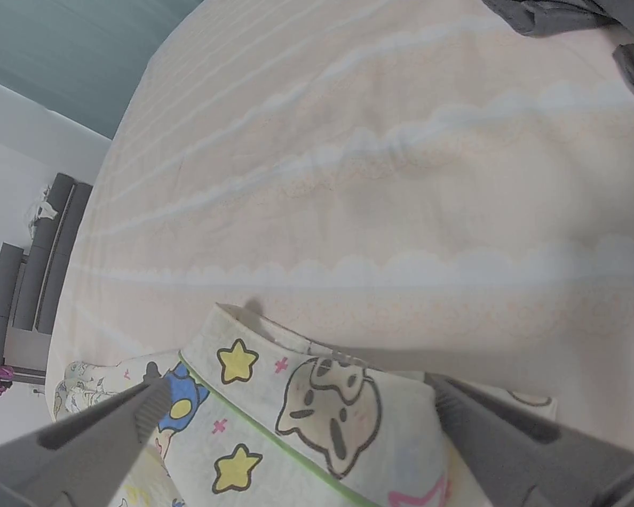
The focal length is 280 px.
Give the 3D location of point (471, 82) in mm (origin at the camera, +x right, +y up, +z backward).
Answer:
(86, 91, -125)

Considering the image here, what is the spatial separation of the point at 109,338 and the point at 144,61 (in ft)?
5.846

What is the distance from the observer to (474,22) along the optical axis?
13.0 cm

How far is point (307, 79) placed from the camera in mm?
206

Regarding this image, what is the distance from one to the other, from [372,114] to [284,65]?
0.466ft

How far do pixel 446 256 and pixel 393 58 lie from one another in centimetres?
13.9

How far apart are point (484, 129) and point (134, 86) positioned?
2.140 meters

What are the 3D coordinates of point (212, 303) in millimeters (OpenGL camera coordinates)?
(-75, -36, -190)

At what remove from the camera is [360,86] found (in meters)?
0.169

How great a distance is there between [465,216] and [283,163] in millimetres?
126

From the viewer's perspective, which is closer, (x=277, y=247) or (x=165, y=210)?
(x=277, y=247)

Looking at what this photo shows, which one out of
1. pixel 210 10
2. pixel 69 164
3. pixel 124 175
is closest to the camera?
pixel 124 175

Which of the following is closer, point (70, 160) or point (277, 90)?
point (277, 90)

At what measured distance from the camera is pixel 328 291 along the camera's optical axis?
0.141 m

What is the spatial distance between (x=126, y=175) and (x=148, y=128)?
0.350 feet

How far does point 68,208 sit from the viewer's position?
1.570m

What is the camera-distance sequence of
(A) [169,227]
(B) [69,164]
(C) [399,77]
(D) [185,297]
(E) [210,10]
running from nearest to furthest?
(C) [399,77] → (D) [185,297] → (A) [169,227] → (E) [210,10] → (B) [69,164]

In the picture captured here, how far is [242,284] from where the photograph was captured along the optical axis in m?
0.178

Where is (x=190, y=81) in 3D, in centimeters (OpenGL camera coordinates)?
(-22.2, 30.8, -41.0)

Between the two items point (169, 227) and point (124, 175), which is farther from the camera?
point (124, 175)

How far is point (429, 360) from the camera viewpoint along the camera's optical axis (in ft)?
0.346

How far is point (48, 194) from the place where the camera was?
57.97 inches

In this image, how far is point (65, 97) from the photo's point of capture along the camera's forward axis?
1.364 meters
